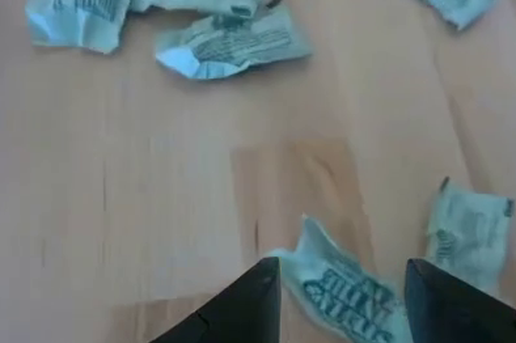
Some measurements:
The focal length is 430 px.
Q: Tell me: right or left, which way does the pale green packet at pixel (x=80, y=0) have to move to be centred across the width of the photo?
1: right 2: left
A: 1
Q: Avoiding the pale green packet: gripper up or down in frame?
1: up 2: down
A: 2
